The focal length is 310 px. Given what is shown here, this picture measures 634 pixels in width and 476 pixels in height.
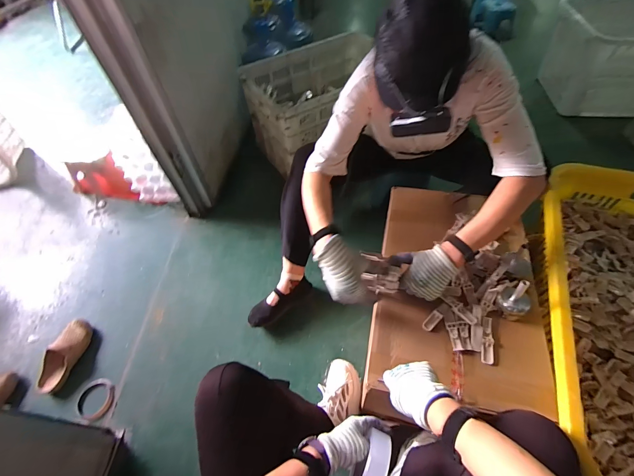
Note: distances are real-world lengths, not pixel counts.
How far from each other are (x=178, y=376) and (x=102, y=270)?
60.8cm

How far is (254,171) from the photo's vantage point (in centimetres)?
167.7

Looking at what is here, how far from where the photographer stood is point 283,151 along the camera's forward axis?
54.12 inches

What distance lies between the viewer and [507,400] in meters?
0.59

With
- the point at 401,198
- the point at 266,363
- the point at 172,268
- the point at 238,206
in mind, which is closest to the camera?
the point at 401,198

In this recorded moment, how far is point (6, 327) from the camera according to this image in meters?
1.15

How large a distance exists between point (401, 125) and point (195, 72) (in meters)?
1.02

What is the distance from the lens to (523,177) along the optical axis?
2.171ft

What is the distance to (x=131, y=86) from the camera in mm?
998

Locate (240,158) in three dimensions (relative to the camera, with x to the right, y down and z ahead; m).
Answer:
(-0.401, -0.416, 1.613)

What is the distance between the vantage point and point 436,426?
1.516 feet

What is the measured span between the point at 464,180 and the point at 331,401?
0.83m

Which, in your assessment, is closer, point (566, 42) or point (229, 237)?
point (229, 237)

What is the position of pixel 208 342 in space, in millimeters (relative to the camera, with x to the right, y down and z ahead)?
(-360, 349, 1030)

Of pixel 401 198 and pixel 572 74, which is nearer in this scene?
pixel 401 198

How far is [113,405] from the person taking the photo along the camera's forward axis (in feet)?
3.23

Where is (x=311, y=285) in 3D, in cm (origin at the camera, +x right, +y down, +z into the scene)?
(-2.0, 17.5, 113.1)

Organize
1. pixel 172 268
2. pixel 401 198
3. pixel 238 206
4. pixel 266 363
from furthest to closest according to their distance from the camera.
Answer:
pixel 238 206 > pixel 172 268 > pixel 266 363 > pixel 401 198

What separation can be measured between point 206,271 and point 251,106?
796 millimetres

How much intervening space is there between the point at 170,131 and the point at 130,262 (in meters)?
0.57

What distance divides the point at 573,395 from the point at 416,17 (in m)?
0.70

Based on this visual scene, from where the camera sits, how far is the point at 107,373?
106.5cm
